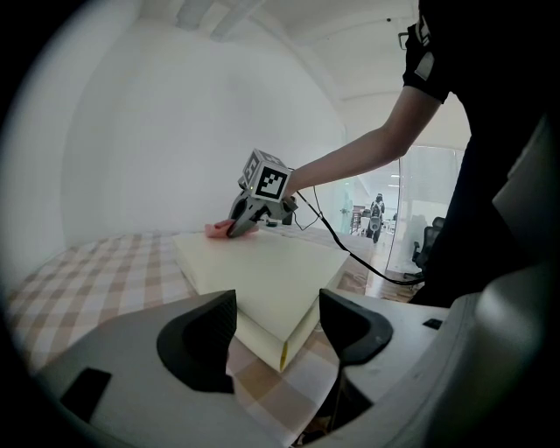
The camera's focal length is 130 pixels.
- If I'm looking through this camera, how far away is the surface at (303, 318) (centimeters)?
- 10.4 centimeters
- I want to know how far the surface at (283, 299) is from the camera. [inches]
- 4.6 inches
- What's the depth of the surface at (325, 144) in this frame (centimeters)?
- 122.2 centimeters
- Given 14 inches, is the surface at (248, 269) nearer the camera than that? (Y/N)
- Y
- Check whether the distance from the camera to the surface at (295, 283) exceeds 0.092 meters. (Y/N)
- Y
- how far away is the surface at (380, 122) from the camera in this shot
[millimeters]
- 1487 millimeters
